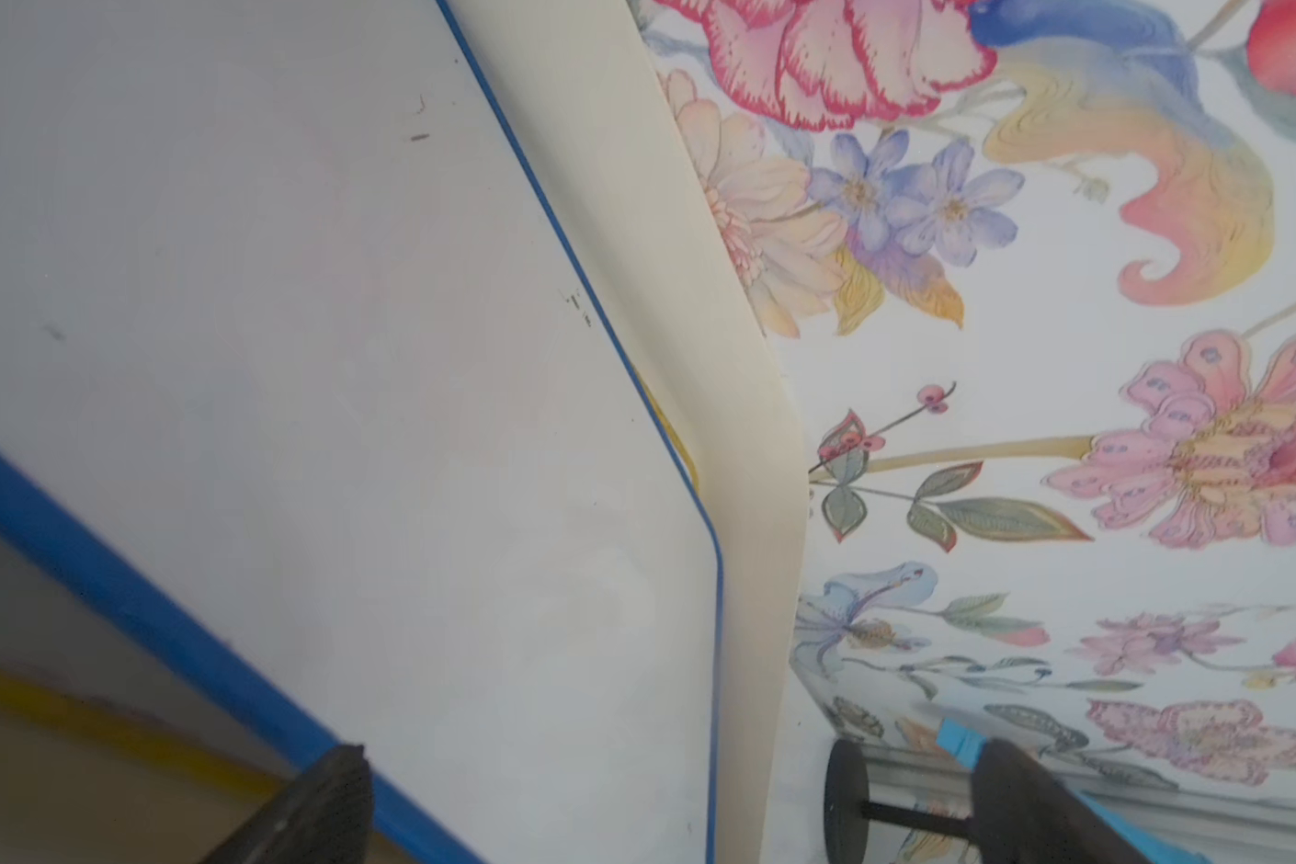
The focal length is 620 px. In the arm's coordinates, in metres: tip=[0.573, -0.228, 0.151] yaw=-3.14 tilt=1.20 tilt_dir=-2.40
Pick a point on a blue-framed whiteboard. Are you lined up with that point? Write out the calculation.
Blue-framed whiteboard: at (283, 295)
Where the gripper would land if lowered vertically: (259, 707)
Error right in the image ~ -0.005 m (as if seen from straight overhead; perspective puts the point's pixel right of the landing spot)
Error up in the image ~ 0.096 m
Image right, in the arm's axes = (cos(yaw), sin(yaw)) = (cos(-3.14), sin(-3.14)) = (-1.000, -0.002)
Image up, in the arm's axes = (-sin(yaw), cos(yaw)) = (0.002, -1.000)
Move = error right * image right + error up * image up = -0.005 * (-1.000, -0.002) + 0.096 * (0.002, -1.000) = (0.005, -0.096) m
Goal = tip + move = (0.573, -0.228) + (0.005, -0.096) = (0.578, -0.324) m
Length of the move = sqrt(0.005**2 + (-0.096)**2) = 0.096 m
Lined up (within 0.02 m)? 0.096 >= 0.02, so no
